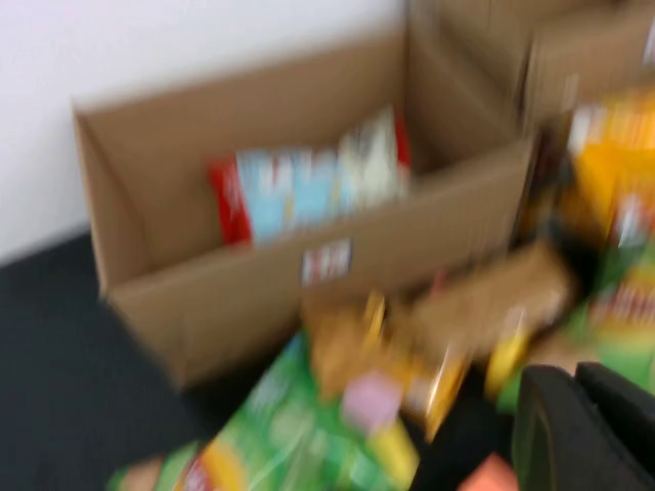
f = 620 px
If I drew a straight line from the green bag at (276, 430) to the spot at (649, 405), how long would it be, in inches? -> approximately 12 inches
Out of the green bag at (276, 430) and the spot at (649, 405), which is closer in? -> the spot at (649, 405)
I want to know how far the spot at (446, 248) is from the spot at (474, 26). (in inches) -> approximately 8 inches
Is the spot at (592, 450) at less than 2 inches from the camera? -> no
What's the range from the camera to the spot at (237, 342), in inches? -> approximately 19 inches
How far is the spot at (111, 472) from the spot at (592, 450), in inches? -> approximately 18 inches
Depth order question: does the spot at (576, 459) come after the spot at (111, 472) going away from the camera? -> no
